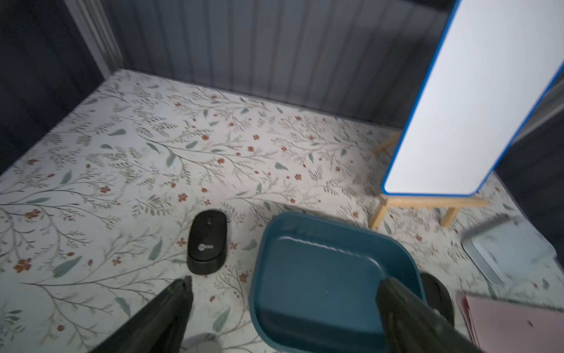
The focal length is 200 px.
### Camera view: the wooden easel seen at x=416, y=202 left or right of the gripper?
right

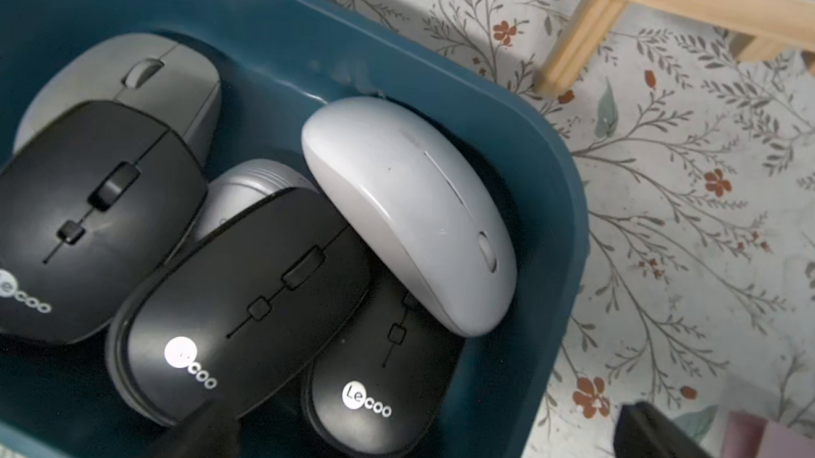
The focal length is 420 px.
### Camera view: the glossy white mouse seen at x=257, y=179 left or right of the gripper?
left

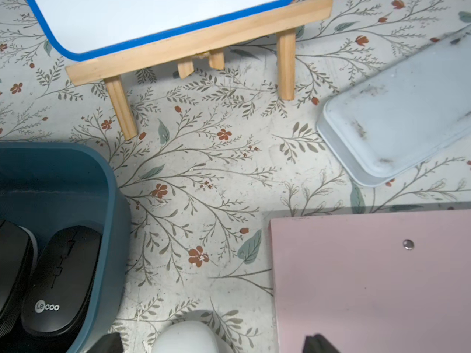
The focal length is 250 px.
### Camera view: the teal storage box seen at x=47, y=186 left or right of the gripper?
left

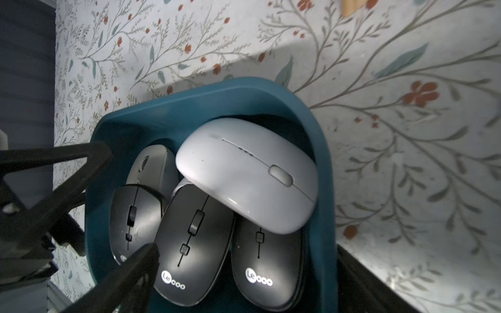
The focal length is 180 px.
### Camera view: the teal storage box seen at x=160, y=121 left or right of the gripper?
left

